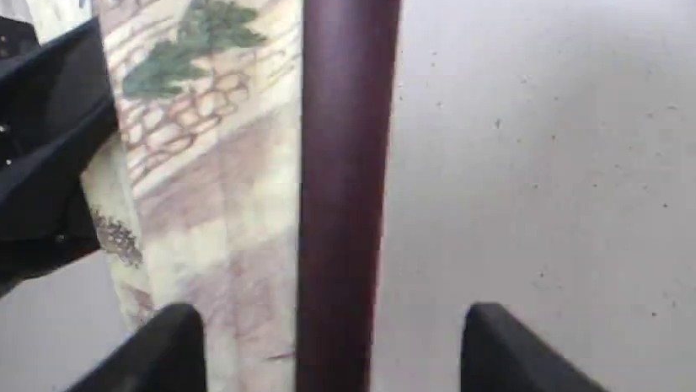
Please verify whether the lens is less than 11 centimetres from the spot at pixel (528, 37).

No

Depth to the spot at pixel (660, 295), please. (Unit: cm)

Approx. 22.0 centimetres

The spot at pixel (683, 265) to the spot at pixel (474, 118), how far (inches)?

Approx. 3.2 inches

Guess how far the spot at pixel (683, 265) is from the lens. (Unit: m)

Approx. 0.216 metres

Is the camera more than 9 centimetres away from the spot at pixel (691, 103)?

Yes

